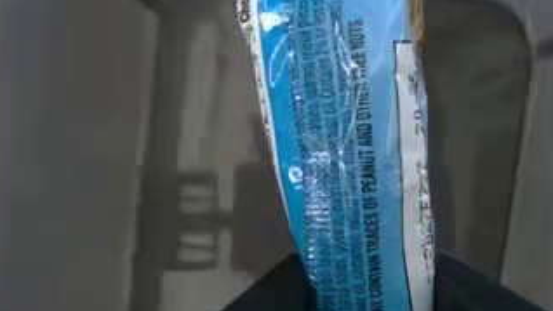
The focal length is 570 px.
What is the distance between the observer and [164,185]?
7.26 inches

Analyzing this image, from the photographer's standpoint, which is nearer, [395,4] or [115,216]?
[395,4]

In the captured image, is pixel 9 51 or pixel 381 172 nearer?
pixel 381 172

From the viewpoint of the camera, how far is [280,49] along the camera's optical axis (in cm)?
8.8

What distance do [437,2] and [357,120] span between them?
0.11 metres

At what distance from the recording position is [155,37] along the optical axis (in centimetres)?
18.4

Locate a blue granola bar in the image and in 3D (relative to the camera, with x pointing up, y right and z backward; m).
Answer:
[352, 136], at (0.003, 0.012, -0.085)

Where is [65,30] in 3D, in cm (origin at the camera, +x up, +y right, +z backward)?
(4.0, -6.8, -18.4)

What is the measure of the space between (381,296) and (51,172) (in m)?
0.13

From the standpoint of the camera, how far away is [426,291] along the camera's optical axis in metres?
0.09

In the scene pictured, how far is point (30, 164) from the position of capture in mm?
185

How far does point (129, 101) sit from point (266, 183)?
0.05 metres

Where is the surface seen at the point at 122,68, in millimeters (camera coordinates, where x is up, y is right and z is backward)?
(28, -49, -184)

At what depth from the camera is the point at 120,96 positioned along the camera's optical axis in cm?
18.4

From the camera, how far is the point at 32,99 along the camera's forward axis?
184 millimetres

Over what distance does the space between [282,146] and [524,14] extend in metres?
0.13

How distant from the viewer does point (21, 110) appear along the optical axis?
0.18 meters
